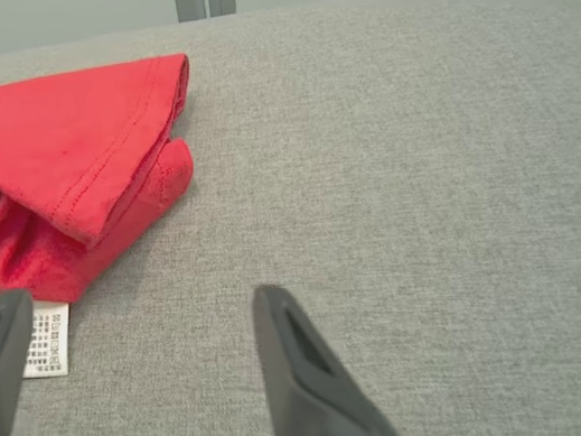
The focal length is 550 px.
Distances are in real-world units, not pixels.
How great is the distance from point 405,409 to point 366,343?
24mm

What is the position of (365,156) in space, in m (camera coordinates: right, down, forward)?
(0.031, -0.027, 0.266)

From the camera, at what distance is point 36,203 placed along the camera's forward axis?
0.17 metres

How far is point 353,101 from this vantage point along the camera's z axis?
30.0 centimetres

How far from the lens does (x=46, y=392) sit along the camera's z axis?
17.6cm

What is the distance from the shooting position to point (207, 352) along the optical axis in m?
0.19

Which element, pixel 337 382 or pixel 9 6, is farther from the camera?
pixel 9 6

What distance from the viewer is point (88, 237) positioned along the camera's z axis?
177 millimetres

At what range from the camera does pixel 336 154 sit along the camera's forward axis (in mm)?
268

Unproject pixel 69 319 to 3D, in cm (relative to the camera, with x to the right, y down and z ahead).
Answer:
(-8.1, 3.9, 19.6)

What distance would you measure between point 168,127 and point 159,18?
1.708ft

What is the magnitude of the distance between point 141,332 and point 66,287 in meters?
0.03

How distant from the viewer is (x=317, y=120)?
0.29 metres

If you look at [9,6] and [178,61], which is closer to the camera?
[178,61]

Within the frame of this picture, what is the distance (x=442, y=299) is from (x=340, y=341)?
3.8cm

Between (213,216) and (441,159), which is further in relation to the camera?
(441,159)

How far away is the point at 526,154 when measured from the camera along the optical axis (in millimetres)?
265

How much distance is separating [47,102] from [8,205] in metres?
0.10

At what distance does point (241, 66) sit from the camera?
34.0 cm

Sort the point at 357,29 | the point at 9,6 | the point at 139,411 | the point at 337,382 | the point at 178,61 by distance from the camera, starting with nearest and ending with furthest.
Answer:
the point at 337,382 < the point at 139,411 < the point at 178,61 < the point at 357,29 < the point at 9,6

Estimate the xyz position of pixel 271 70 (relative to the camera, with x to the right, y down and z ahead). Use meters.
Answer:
(-0.011, -0.084, 0.332)

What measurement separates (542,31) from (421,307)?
8.42 inches

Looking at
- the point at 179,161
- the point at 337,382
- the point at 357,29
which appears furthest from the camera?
the point at 357,29
